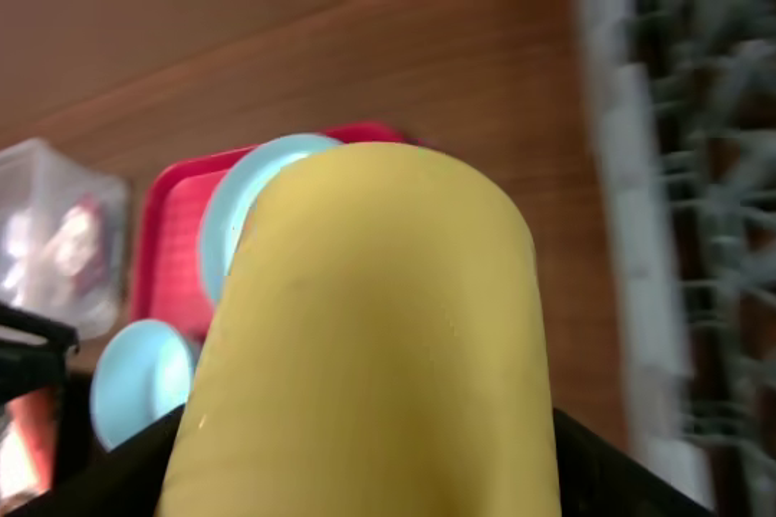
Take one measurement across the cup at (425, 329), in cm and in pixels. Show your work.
Physical size ~ 5.9 cm
Opposite edges: (210, 329), (543, 329)
Size in pixels = 543 - 210 = 333 px
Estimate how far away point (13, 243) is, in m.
0.606
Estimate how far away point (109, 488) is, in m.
0.061
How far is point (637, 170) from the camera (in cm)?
23.1
